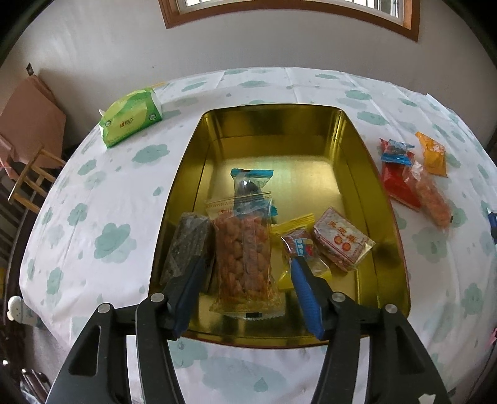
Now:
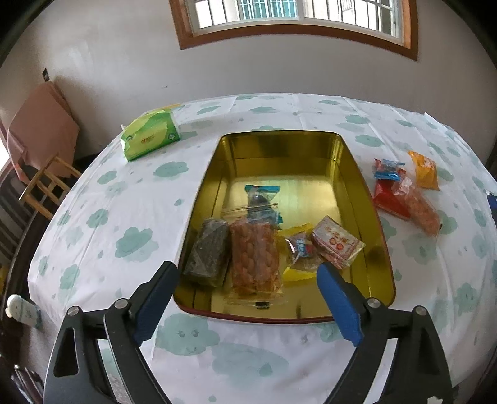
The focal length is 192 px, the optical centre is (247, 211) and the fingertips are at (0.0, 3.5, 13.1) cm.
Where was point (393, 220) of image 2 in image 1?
[403, 211]
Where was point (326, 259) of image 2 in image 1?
[330, 260]
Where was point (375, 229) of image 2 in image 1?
[387, 223]
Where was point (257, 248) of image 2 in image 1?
[246, 249]
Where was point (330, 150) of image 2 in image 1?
[331, 127]
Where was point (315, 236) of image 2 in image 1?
[317, 233]
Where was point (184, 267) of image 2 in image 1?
[159, 276]
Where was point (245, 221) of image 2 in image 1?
[231, 216]
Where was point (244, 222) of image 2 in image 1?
[230, 216]
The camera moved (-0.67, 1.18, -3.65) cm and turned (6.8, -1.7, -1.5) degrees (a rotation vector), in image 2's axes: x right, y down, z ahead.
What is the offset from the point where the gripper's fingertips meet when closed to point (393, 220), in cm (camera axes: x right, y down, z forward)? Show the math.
In image 1: (403, 211)
Lens distortion: too large to triangulate
Depth by eye ≈ 19.6 cm
Right of the camera ≈ 19.1 cm
Down from the camera ≈ 1.2 cm
Offset = (right, down, depth) - fingertips = (19.1, 1.2, 19.6) - (0.0, 3.5, 13.1) = (19.1, -2.3, 6.5) cm
Between the fingers? no
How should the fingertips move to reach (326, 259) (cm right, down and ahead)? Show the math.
In image 1: (330, 260)
Lens distortion: small
Without the rotation = (330, 260) rotated by (-6.8, 1.7, 1.5) degrees = (339, 288)
Disparity in y = 288 - 259 = 29 px
Pixels from centre = 288 - 211 = 77 px
Depth = (focal length × move down - pixels from centre × move ahead) / disparity = (192 × 1.18 - 77 × (-3.65)) / 29 = (226.56 - (-281.05)) / 29 = 507.61 / 29 = 17.5 cm
Right of the camera ≈ 7.9 cm
Down from the camera ≈ 4.8 cm
Offset = (right, down, depth) - fingertips = (7.9, 4.8, 17.5) - (0.0, 3.5, 13.1) = (7.9, 1.3, 4.4) cm
Between the fingers? no
